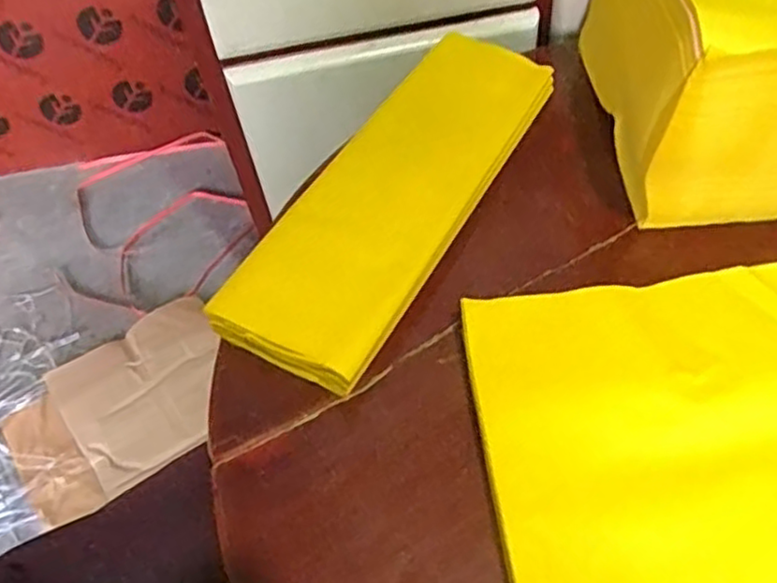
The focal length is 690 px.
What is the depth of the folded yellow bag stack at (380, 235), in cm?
54.6
